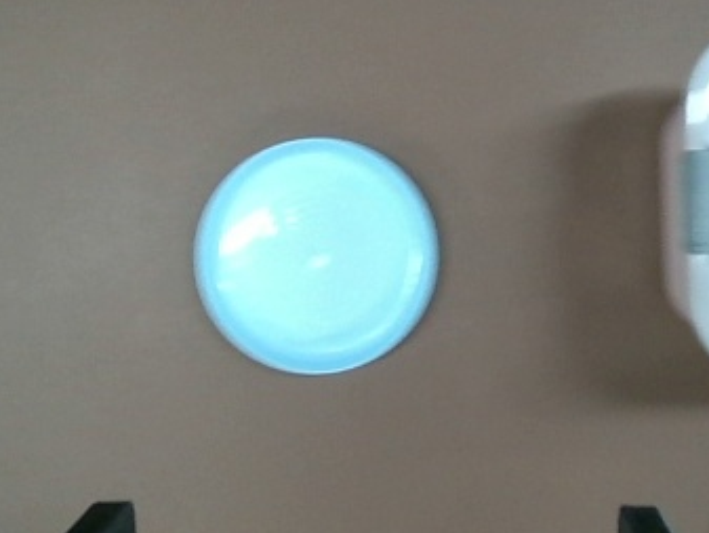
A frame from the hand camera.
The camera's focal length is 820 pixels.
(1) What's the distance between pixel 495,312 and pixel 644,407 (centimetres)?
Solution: 14.5 cm
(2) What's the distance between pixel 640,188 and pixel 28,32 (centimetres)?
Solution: 51.4 cm
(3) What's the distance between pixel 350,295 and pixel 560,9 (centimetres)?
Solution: 28.9 cm
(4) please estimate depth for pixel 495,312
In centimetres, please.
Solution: 65.9 cm
